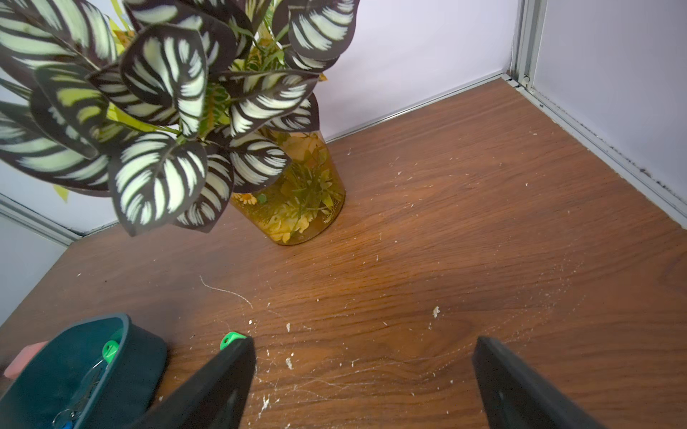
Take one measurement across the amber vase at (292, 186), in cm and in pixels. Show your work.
True size ~ 15.9 cm
Edge pixels: (270, 238), (317, 131)
Size in pixels = sqrt((317 - 270)**2 + (238 - 131)**2) = 117 px
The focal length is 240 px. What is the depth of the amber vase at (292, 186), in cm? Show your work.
Depth = focal length * true size / size in pixels = 240 * 15.9 / 117 = 32.6 cm
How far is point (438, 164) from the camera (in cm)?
36.4
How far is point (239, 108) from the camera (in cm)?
14.9
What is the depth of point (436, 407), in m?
0.192
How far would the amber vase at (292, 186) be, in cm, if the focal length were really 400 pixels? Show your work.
Depth = focal length * true size / size in pixels = 400 * 15.9 / 117 = 54.4 cm
